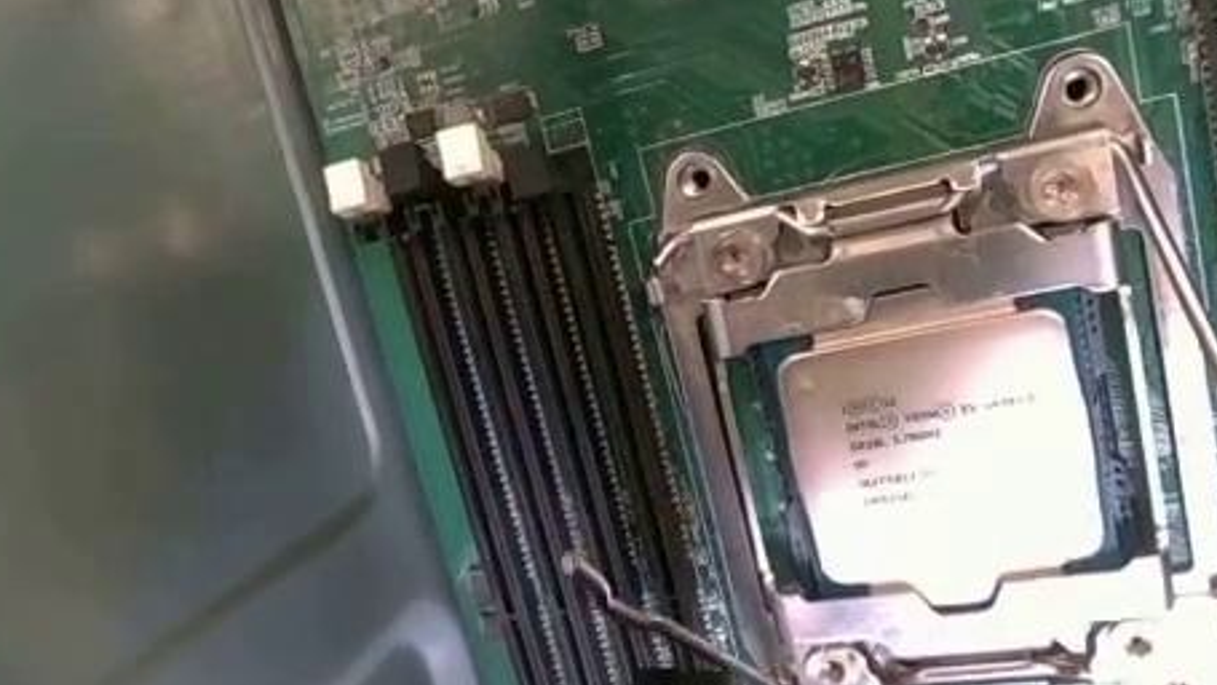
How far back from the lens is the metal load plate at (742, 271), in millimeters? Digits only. 160
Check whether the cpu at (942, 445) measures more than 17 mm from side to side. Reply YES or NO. YES
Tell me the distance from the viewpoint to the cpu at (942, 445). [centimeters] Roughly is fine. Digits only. 16
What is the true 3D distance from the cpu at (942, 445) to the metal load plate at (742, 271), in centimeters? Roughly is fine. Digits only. 4
